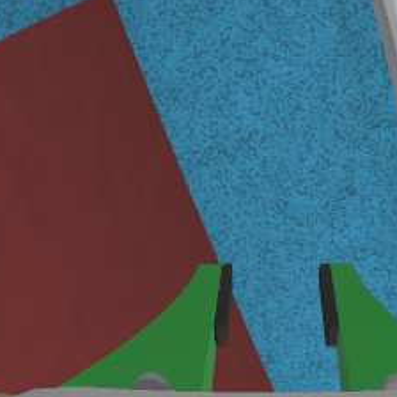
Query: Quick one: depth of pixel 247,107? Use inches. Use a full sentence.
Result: From the lens, pixel 247,107 is about 44.4 inches away.
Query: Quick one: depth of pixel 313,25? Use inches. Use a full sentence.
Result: From the lens, pixel 313,25 is about 40.9 inches away.
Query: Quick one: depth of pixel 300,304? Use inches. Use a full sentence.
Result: From the lens, pixel 300,304 is about 52.2 inches away.
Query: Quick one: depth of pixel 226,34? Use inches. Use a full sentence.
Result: From the lens, pixel 226,34 is about 42.1 inches away.
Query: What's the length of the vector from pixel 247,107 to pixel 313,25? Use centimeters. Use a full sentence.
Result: The vector from pixel 247,107 to pixel 313,25 has a length of 20.5 centimeters.
